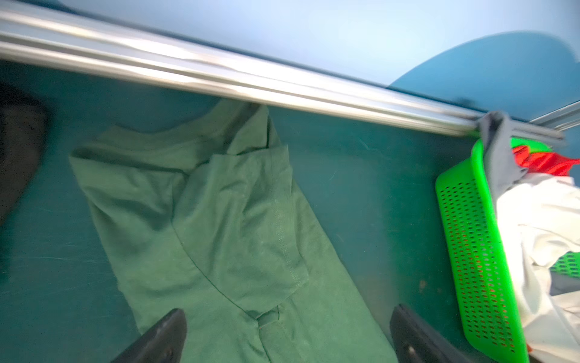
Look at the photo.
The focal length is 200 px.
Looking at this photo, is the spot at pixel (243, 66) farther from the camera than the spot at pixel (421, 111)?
no
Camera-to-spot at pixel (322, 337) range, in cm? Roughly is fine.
28 cm
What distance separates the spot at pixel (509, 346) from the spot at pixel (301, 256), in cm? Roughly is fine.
29 cm
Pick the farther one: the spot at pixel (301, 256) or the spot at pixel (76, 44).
the spot at pixel (301, 256)
